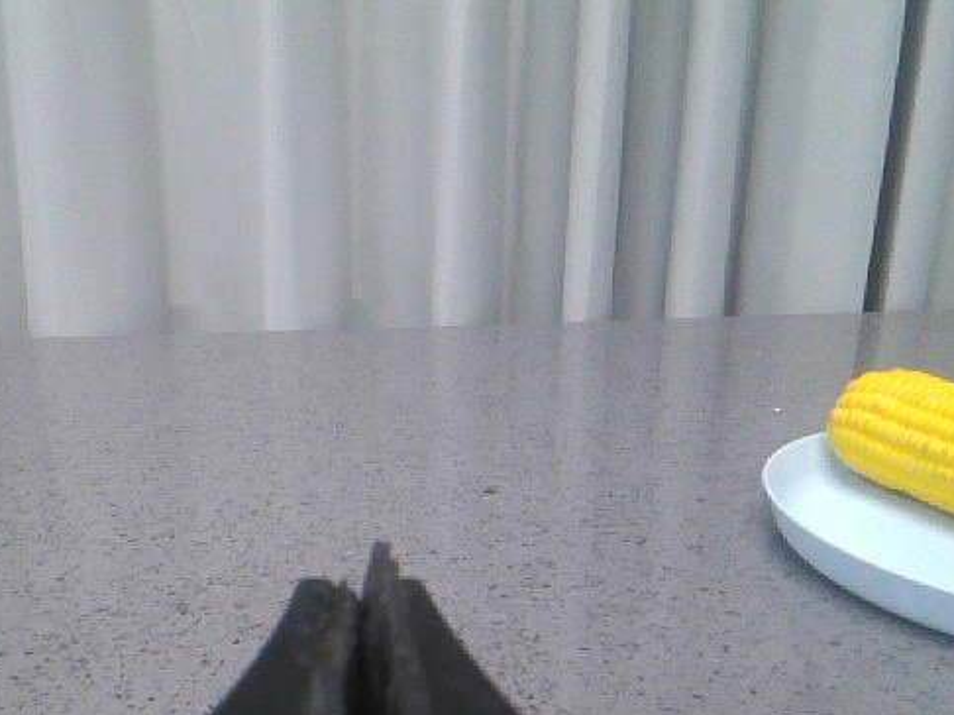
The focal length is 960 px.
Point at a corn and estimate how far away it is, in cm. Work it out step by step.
Pixel: (909, 431)
Opposite edges: (904, 491), (940, 377)
Size in the image = sqrt((940 - 904)^2 + (491 - 377)^2) = 120 px
True size: about 5.0 cm
Distance = focal length * true size / size in the image = 960 * 5.0 / 120 = 40.0 cm
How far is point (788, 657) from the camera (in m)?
0.301
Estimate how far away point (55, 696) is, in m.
0.288
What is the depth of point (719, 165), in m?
0.739
